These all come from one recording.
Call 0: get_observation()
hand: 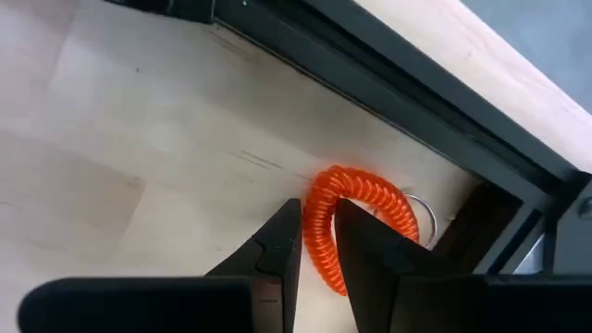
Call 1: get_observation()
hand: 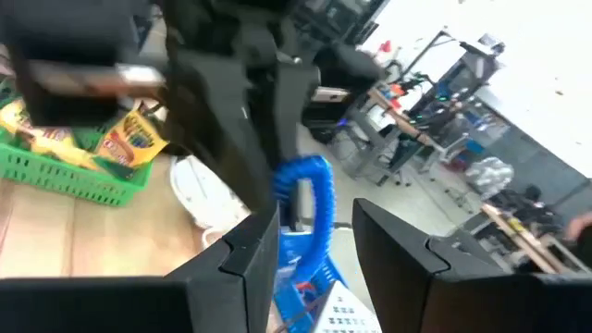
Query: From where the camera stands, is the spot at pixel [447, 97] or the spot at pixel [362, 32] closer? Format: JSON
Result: {"result": "spot at pixel [447, 97]"}
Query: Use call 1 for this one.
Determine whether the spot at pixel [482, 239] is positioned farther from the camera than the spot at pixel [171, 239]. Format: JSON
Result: {"result": true}
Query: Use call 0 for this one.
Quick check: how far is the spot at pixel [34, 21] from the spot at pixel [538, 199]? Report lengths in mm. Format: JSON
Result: {"result_mm": 171}
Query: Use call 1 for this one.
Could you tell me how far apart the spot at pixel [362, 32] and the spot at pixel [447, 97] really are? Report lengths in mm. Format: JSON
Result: {"result_mm": 1760}
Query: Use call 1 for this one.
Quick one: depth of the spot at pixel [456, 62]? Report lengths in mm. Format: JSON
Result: {"result_mm": 4050}
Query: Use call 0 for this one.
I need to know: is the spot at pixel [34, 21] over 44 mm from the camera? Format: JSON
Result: {"result": true}
